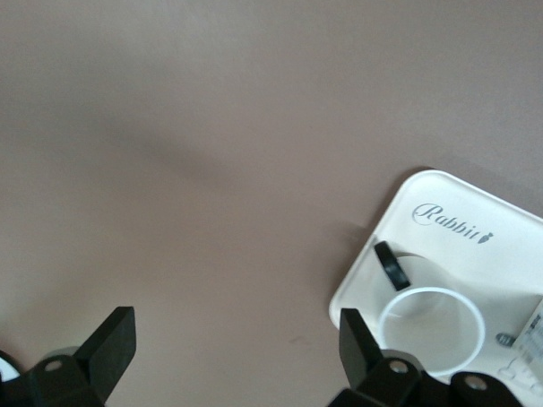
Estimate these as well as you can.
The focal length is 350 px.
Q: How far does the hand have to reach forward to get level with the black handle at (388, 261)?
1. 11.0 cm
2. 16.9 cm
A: 2. 16.9 cm
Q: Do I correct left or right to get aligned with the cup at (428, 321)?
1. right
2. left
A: 1. right
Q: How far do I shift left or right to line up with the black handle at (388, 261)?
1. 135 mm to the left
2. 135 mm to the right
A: 2. 135 mm to the right
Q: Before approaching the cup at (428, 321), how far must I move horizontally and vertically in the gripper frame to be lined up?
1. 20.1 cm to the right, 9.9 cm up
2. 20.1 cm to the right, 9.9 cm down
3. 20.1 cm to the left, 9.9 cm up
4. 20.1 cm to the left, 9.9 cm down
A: 2. 20.1 cm to the right, 9.9 cm down
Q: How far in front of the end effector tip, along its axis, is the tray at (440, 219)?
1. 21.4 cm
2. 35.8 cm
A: 1. 21.4 cm
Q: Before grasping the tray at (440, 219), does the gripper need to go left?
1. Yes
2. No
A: 2. No
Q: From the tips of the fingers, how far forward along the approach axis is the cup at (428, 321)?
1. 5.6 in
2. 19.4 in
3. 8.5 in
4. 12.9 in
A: 3. 8.5 in
